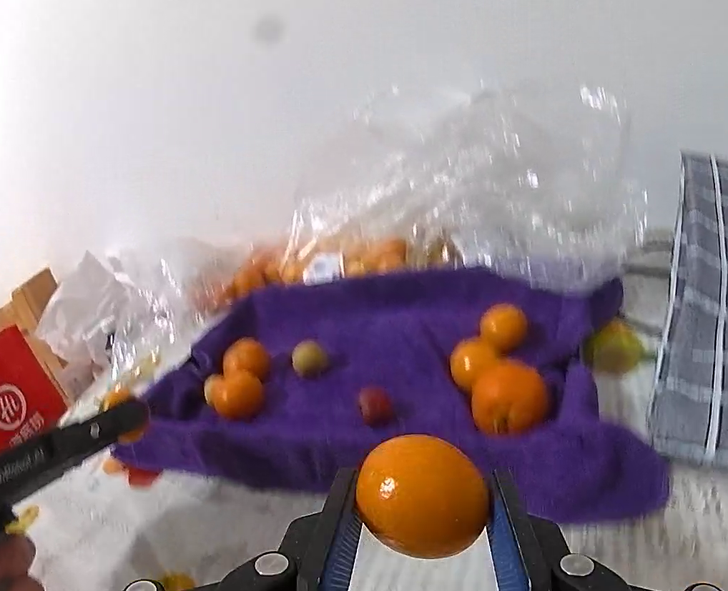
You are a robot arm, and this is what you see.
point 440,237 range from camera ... 17 inches
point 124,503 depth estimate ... 11 inches
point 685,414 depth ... 7 inches
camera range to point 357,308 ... 16 inches
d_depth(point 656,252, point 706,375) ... 6 inches
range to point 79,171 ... 29 inches
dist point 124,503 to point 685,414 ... 15 inches
